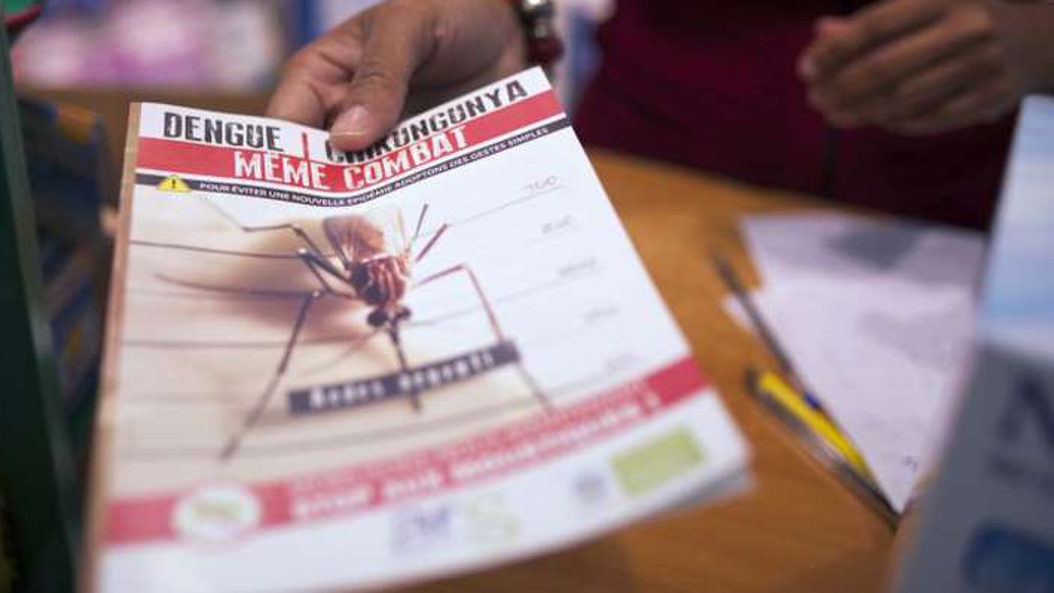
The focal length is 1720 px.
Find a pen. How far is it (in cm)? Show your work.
Pixel: (816, 440)
Edge pixels: (745, 369), (897, 523)
Span in the image = sqrt((897 - 745)^2 + (523 - 369)^2) = 216 px
Physical span: about 10.4 cm
Depth = focal length * physical span / span in the image = 1720 * 10.4 / 216 = 82.8 cm
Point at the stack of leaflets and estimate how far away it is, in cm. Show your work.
Pixel: (384, 355)
Edge pixels: (107, 369), (683, 342)
Span in the image = sqrt((683 - 107)^2 + (369 - 342)^2) = 577 px
Physical span: about 20.0 cm
Depth = focal length * physical span / span in the image = 1720 * 20.0 / 577 = 59.6 cm
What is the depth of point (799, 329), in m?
0.911
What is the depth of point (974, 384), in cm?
50.9
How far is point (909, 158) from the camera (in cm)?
105.8
